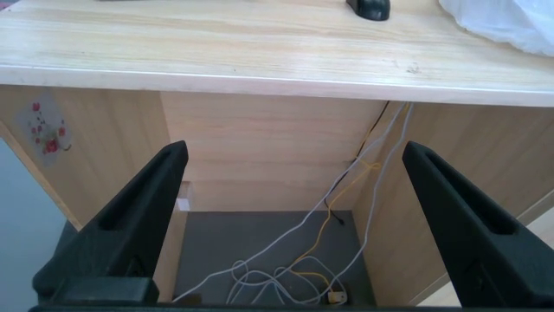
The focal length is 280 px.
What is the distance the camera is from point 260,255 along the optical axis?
42.57 inches

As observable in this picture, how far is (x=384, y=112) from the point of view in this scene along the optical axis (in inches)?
33.73

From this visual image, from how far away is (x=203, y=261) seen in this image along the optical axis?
1.05 m

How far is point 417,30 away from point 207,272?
969 mm

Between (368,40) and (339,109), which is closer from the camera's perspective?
(368,40)

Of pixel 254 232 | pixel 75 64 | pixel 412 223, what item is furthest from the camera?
pixel 254 232

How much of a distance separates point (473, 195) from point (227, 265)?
1048mm

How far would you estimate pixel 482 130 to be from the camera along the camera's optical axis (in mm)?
587

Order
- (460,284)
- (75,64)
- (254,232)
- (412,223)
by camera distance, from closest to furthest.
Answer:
1. (460,284)
2. (75,64)
3. (412,223)
4. (254,232)

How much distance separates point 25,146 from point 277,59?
1.010 feet

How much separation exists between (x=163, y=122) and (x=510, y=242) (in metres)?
0.83

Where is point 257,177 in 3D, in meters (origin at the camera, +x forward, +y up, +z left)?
(1.048, -0.054, 0.061)

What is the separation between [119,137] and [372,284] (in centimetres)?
97.1

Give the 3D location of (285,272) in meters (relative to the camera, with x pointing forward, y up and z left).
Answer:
(1.053, -0.404, -0.041)

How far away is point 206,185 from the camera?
3.506 ft

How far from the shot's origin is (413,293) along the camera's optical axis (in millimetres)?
817

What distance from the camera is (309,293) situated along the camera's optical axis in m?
1.02

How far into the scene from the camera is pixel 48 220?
1.05 metres

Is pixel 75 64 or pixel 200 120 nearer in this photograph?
pixel 75 64

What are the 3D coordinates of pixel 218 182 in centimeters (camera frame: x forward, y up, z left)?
(105.6, -7.3, 20.4)

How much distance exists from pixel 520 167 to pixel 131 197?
0.65m

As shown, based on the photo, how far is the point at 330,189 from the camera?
112.7 centimetres

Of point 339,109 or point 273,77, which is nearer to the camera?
point 273,77
